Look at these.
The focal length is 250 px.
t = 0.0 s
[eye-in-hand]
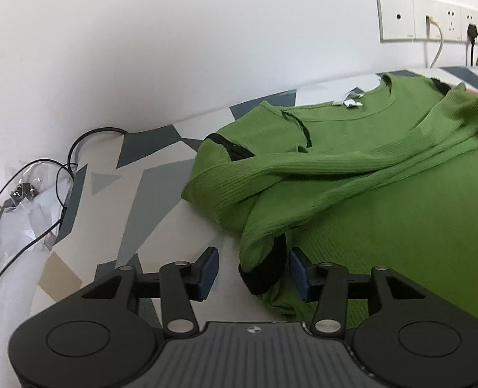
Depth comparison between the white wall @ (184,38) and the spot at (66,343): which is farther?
the white wall @ (184,38)
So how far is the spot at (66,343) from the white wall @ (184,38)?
359 mm
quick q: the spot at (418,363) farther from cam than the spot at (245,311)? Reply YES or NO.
NO
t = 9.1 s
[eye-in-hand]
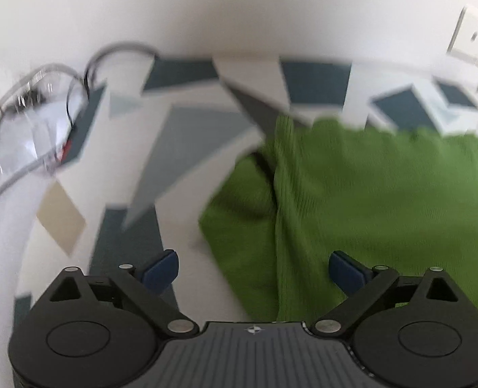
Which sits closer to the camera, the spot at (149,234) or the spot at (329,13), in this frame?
the spot at (149,234)
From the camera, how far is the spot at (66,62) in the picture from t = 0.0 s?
278 mm
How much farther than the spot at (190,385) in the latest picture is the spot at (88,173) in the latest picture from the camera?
199 mm
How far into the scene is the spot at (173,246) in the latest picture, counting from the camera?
196 mm
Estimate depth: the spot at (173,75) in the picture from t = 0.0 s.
332 mm
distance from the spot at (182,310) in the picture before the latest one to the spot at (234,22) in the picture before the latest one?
351 mm
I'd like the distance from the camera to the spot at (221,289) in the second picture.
176 mm
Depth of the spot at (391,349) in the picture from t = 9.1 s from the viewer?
44 mm
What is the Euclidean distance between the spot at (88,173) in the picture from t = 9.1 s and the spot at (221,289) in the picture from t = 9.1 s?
186 mm
